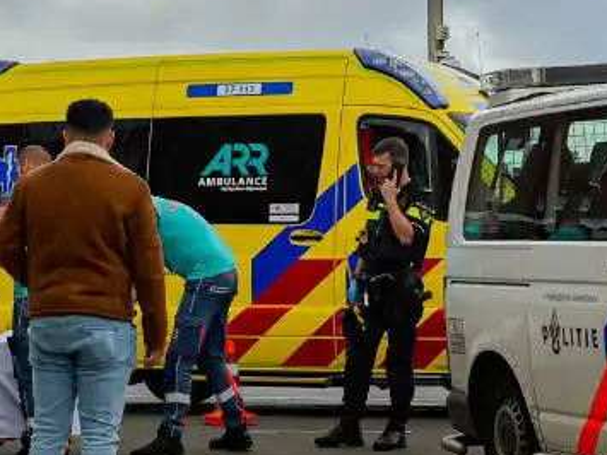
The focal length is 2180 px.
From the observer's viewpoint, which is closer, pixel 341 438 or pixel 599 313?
pixel 599 313

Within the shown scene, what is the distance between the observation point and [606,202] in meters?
9.36

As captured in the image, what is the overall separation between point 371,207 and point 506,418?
3.29m

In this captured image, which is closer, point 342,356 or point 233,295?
point 233,295

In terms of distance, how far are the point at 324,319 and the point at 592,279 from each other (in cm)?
764

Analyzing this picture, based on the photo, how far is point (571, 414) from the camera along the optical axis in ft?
31.3

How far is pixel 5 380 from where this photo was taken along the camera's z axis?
40.1 feet

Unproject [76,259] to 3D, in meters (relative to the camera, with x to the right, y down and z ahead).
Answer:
(-0.86, 0.12, 8.30)

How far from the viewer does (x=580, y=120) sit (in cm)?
972

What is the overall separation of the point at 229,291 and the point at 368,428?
269cm

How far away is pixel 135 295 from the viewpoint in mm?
8929

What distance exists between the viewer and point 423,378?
1643cm

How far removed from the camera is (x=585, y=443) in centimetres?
942

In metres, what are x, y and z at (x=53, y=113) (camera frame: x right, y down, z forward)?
(-2.02, -0.92, 17.72)

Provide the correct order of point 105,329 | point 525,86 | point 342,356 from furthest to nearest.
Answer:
point 342,356, point 525,86, point 105,329

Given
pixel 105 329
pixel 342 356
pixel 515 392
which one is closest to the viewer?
pixel 105 329

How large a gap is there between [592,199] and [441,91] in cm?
728

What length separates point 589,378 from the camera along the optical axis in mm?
9359

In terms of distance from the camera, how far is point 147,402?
59.9 ft

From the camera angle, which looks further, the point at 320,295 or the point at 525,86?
the point at 320,295

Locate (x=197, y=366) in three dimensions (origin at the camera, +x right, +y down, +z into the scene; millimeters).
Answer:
(-659, 868, 13623)

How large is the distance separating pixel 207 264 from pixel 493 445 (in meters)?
3.15

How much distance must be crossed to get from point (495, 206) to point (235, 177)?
684cm
